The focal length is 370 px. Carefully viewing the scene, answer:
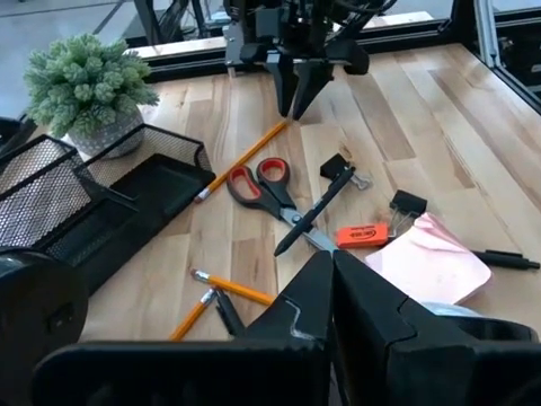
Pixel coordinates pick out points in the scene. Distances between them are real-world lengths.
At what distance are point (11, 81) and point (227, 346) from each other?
11.735ft

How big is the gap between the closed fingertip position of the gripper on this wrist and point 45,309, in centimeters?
23.9

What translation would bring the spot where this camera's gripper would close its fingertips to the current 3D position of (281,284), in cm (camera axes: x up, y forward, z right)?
(-5.4, 22.1, -1.0)

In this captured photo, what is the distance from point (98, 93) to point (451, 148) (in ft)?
1.359

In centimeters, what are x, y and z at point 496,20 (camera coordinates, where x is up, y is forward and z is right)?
(32.9, 62.1, 40.8)

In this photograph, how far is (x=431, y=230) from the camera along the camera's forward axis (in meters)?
0.305

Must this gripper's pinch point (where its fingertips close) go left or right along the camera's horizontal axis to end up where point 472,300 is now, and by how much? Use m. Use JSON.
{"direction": "right", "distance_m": 0.149}

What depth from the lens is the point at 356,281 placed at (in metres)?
0.081

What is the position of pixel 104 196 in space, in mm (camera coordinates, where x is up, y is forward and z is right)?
(6, 388, -168)

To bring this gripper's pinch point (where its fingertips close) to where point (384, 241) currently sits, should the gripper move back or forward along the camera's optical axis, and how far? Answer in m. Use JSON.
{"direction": "forward", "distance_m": 0.224}

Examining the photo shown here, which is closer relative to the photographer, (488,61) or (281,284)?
(281,284)

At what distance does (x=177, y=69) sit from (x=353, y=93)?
1.030 feet

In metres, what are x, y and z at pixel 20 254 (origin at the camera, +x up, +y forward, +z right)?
(-0.033, 0.250, -0.161)

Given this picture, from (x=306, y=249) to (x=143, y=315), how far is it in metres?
0.156

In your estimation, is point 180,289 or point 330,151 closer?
point 180,289

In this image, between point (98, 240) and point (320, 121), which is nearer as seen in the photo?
point (98, 240)

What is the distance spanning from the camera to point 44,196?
359 millimetres

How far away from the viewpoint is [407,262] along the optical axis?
303mm

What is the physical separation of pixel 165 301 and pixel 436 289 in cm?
23.4

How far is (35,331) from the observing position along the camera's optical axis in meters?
0.260

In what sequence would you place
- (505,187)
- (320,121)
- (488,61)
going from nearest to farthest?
(505,187)
(320,121)
(488,61)

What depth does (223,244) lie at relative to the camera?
0.373 metres

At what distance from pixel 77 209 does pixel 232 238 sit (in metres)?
0.164

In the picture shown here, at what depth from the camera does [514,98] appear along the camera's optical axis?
1.572ft

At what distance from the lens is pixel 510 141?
1.370 ft

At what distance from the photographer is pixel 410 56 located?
0.609m

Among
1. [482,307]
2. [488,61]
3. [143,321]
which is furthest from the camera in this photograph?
[488,61]
